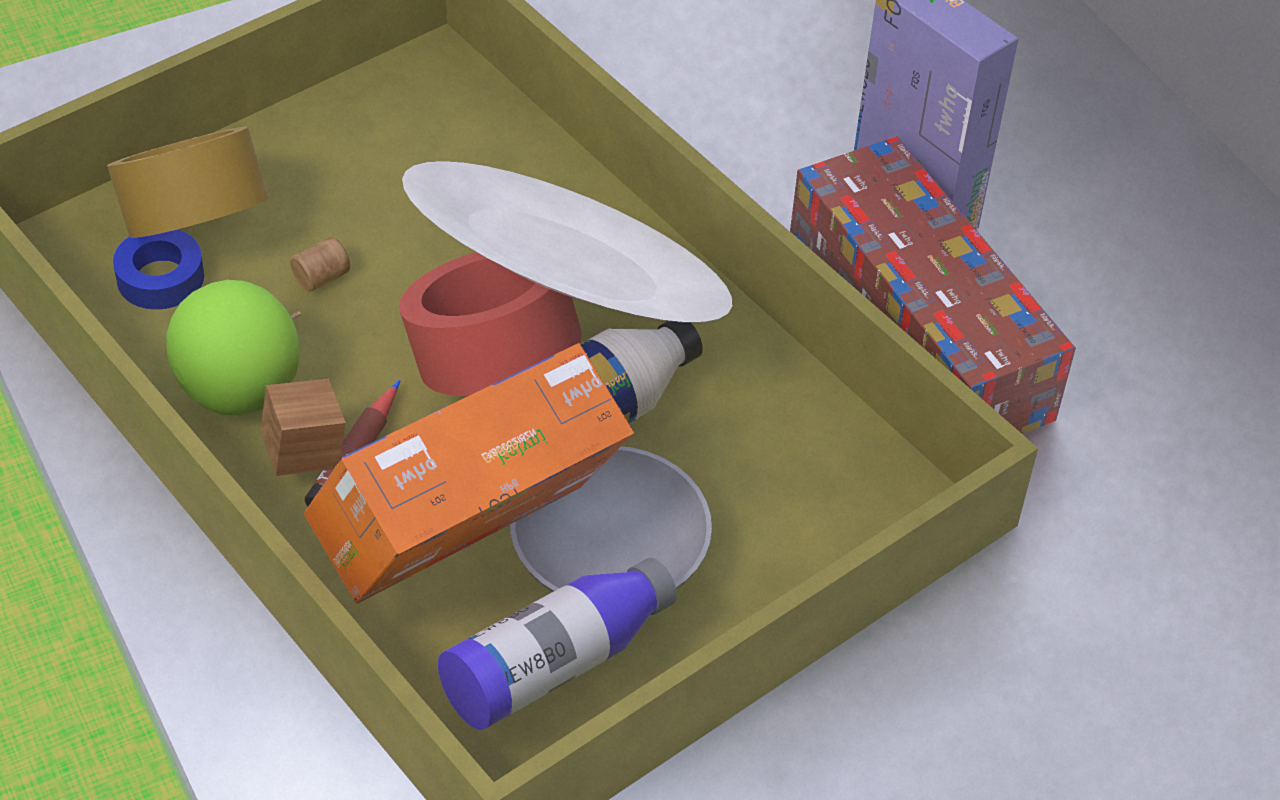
**Let me check the distance from the box at (938, 91) to the bowl at (618, 523).
A. 0.78m
B. 1.71m
C. 0.16m
D. 0.35m**
D

**What's the 3D distance the surface at (38, 184) to the block at (302, 427)?
A. 0.31m
B. 0.20m**
A

**Report the point-to-point distance between the surface at (767, 439) and the surface at (156, 351).
A. 0.84m
B. 0.40m**
B

**Estimate depth: the surface at (538, 258).
A. 2.68m
B. 1.39m**
B

**What's the camera depth reading for the bowl at (618, 523)?
A. 2.77m
B. 10.98m
C. 1.39m
D. 5.51m**
C

**depth from camera for the block at (302, 427)
A. 1.36m
B. 0.86m**
A

